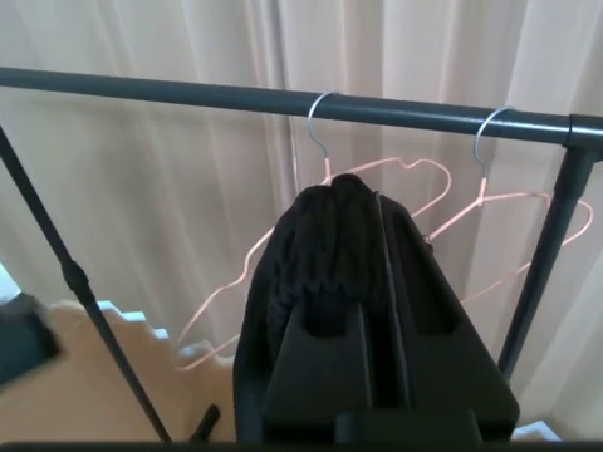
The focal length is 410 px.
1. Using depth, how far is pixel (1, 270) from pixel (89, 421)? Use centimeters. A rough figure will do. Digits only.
69
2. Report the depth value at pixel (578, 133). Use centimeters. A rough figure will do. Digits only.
28
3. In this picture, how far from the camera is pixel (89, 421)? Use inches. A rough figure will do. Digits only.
56
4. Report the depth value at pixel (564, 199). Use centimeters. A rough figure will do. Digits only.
32
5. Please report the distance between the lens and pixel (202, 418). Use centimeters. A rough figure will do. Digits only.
137
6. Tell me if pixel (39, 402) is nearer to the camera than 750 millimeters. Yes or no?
no
